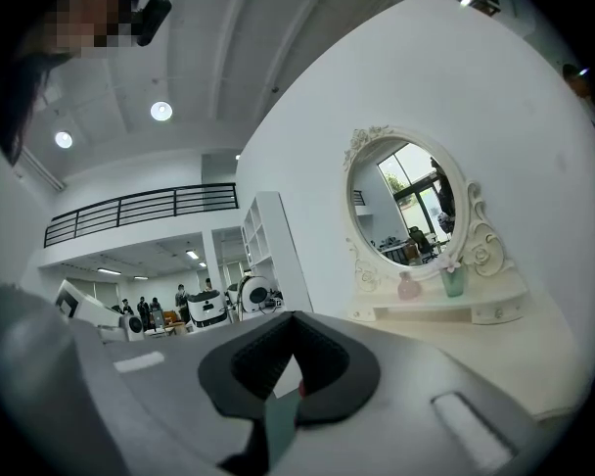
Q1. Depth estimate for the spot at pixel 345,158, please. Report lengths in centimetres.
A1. 66.1

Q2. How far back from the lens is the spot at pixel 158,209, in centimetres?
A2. 268.7

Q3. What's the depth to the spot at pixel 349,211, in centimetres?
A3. 72.5

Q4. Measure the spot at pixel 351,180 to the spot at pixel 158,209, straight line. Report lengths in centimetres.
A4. 413.8

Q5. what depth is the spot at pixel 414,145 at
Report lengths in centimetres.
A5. 42.3

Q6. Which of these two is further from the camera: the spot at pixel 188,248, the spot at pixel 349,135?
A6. spot at pixel 188,248

